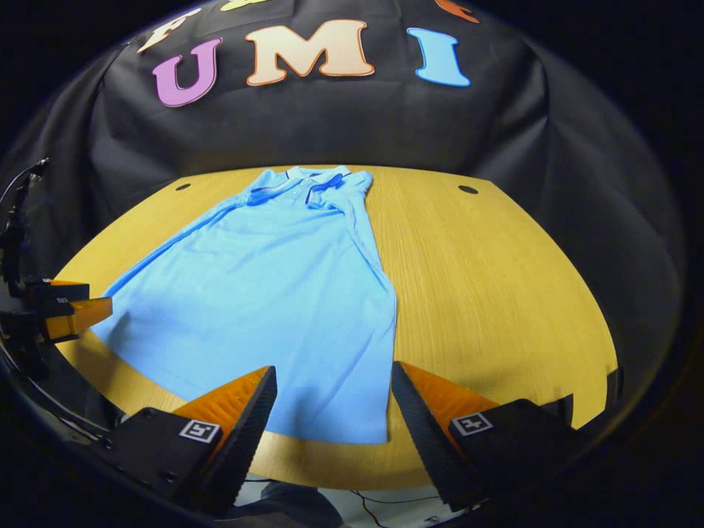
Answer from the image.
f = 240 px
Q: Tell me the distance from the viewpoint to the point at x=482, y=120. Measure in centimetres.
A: 51.2
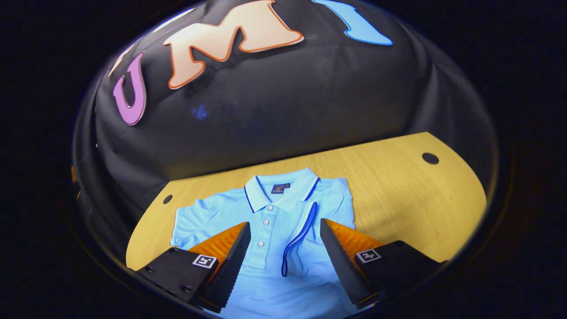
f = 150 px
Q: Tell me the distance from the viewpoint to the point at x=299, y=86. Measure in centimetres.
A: 27.5
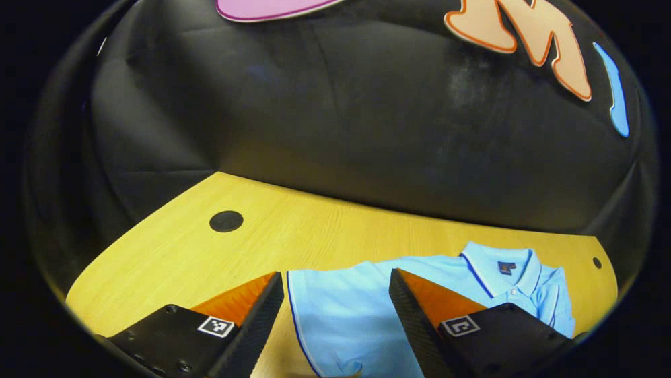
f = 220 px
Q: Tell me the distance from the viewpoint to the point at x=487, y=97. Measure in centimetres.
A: 21.4
